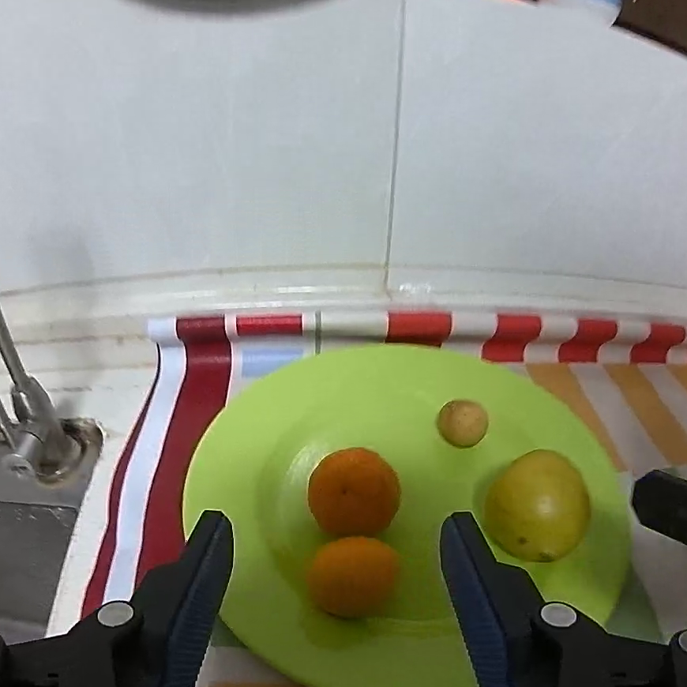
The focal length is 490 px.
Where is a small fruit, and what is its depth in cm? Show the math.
Location: (463, 422)
Edge pixels: (446, 402), (478, 441)
Span in pixels = √((478 − 446)² + (441 − 402)²) = 50 px
Actual span ≈ 2.8 cm
Depth = focal length × actual span ÷ span in pixels = 490 × 2.8 ÷ 50 = 27.4 cm
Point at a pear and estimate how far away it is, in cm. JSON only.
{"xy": [538, 516], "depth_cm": 18.6}
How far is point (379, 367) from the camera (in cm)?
29.9
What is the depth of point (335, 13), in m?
0.20
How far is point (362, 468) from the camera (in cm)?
20.6
